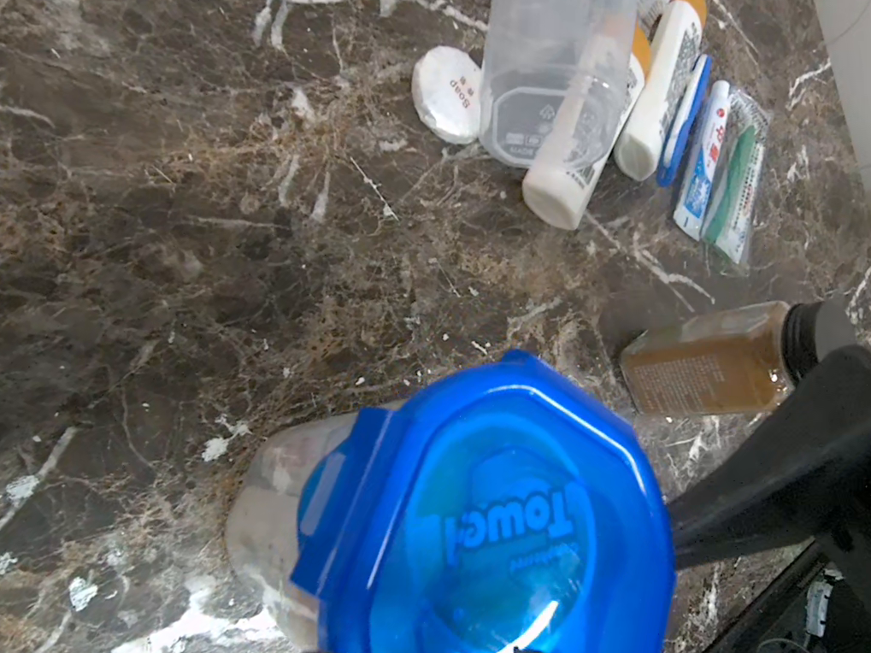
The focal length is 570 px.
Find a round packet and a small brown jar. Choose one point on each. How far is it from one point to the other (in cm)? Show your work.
Round packet: pixel (444, 92), depth ≈ 28.9 cm
Small brown jar: pixel (707, 363), depth ≈ 29.8 cm
Offset in the image plane ≈ 18.7 cm
Depth offset = 29.8 - 28.9 = 0.9 cm
Straight-line distance = sqrt(offset in the image plane^2 + depth offset^2) = sqrt(18.7^2 + 0.9^2) = 18.7 cm
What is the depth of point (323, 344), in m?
0.255
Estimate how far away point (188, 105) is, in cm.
23.7
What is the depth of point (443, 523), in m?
0.110
